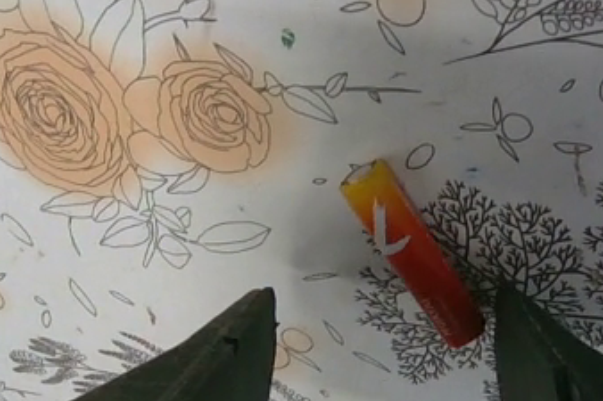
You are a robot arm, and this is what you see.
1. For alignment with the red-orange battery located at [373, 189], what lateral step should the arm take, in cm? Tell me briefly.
Looks like 0.2 centimetres left.
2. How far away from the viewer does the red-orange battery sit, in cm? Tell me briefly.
Depth: 14.0 centimetres.
